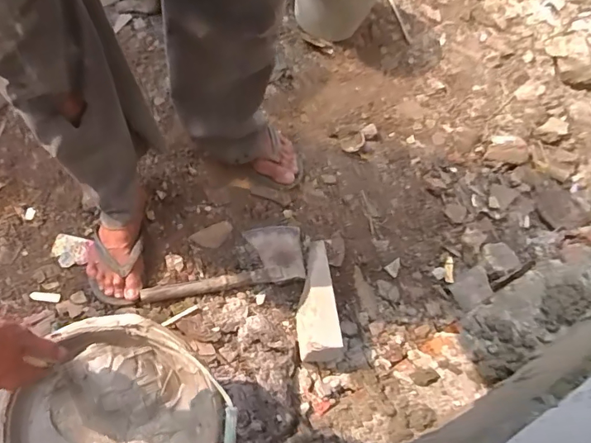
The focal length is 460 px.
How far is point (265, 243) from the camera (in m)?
0.860
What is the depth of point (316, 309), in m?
0.777
